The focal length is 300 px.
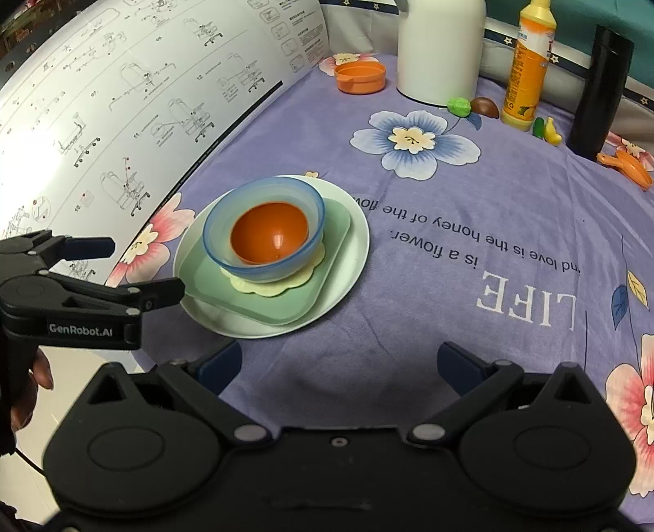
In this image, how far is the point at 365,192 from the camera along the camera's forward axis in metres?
0.319

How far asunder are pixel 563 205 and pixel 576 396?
0.334 m

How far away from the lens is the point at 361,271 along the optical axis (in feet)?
0.861

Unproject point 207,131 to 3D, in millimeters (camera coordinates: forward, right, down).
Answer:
(416, -209, -220)

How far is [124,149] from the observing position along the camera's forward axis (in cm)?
33.1

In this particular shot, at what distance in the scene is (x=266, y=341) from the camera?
234mm

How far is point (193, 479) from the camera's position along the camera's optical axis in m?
0.039

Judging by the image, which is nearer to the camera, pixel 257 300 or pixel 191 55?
pixel 257 300

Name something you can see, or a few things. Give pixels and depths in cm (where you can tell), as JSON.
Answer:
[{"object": "clear blue bowl", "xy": [217, 233]}, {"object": "white round plate", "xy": [352, 266], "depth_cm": 25.0}, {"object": "orange bowl", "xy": [268, 233], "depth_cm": 25.7}, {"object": "orange scoop", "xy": [630, 168]}, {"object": "green square plate", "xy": [327, 254], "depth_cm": 26.2}, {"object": "pale yellow scalloped mat", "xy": [262, 289], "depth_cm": 24.5}]

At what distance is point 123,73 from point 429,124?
47.6 cm

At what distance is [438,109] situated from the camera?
42.0 centimetres

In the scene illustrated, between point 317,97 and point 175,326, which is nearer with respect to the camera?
point 175,326

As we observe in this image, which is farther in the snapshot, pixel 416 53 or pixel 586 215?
pixel 416 53

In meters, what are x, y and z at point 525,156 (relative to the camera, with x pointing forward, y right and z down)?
(0.345, 0.262, -0.159)

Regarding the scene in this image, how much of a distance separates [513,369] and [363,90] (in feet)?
1.642

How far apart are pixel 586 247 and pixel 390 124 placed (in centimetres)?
30.8

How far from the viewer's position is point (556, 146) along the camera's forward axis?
0.356 metres

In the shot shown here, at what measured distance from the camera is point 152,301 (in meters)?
0.158
